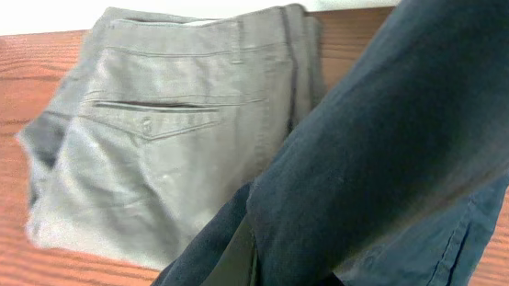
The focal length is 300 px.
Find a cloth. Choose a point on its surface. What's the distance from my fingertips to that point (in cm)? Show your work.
Where the fingertips would meet: at (268, 227), depth ≈ 9.5 cm
Cloth: at (184, 97), depth ≈ 28.8 cm
Forward = object depth - fingertip depth = 28.8 - 9.5 = 19.3 cm
Right of the fingertips ≈ -8.3 cm
Down from the fingertips ≈ -5.7 cm
Straight-line distance = sqrt(forward^2 + right^2 + down^2) = sqrt(19.3^2 + (-8.3)^2 + (-5.7)^2) = 21.8 cm
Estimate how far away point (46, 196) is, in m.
0.280
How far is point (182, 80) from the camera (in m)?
0.294
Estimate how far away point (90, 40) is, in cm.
35.1
